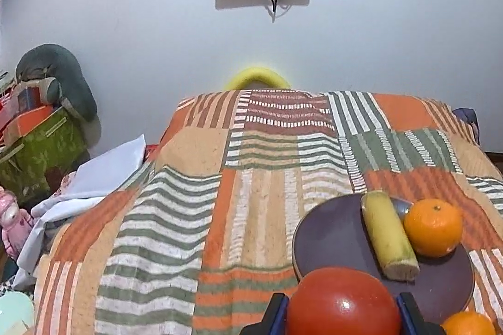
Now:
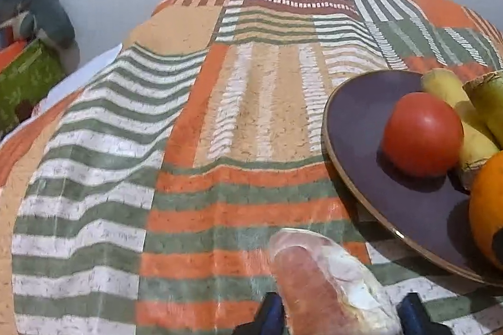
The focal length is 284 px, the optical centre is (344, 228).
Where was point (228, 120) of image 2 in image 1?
[238, 239]
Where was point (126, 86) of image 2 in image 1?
[167, 205]
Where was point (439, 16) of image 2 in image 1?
[401, 120]
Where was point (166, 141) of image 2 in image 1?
[201, 252]
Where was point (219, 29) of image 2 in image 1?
[227, 153]
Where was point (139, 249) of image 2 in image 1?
[191, 313]
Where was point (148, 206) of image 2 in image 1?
[195, 290]
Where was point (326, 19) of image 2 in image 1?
[307, 139]
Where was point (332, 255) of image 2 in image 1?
hidden
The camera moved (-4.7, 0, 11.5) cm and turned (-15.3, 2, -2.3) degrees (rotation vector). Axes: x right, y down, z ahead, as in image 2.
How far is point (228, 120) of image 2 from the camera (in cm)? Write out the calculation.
In image 1: (238, 239)
Lens distortion: too large to triangulate
Depth by eye ≈ 16.3 cm
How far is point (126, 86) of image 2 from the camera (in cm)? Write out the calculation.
In image 1: (167, 205)
Lens distortion: too large to triangulate
Depth by eye ≈ 15.8 cm
